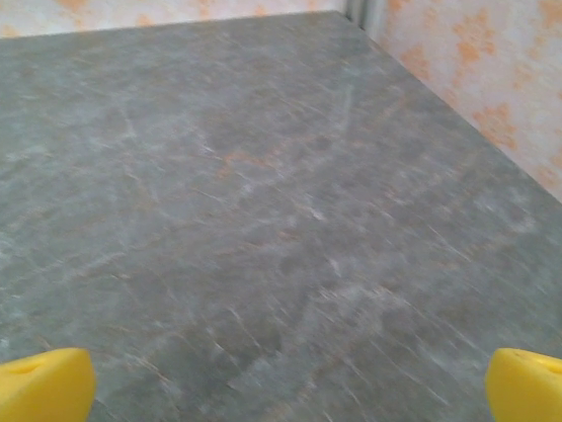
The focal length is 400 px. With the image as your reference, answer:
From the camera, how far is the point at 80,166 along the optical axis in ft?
0.91

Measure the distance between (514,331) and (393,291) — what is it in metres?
0.06

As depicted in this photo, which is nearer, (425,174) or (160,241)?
(160,241)

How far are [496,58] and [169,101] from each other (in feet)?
0.98

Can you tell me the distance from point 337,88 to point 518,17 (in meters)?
0.16

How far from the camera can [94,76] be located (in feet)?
1.21

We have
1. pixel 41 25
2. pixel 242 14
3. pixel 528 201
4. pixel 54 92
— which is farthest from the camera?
pixel 242 14

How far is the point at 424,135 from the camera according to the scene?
0.32 meters

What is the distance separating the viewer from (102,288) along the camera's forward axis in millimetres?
208

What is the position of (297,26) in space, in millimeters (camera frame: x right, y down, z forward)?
(19, -216, 466)

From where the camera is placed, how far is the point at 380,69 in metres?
0.40

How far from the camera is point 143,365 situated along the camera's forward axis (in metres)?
0.18

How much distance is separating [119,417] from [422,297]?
157 millimetres

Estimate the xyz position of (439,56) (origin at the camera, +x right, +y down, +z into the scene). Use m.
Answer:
(0.173, -0.169, 0.428)

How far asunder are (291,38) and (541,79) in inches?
9.86

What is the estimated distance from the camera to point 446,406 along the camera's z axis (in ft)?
0.56

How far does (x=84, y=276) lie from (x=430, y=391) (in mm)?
184

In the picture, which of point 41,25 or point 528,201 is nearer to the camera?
point 528,201

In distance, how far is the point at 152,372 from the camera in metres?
0.18

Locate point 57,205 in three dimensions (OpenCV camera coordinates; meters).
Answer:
(-0.140, -0.003, 0.250)

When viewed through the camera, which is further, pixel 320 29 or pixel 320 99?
pixel 320 29

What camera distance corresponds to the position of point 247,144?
0.30 m

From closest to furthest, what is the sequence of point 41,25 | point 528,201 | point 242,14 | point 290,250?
1. point 290,250
2. point 528,201
3. point 41,25
4. point 242,14
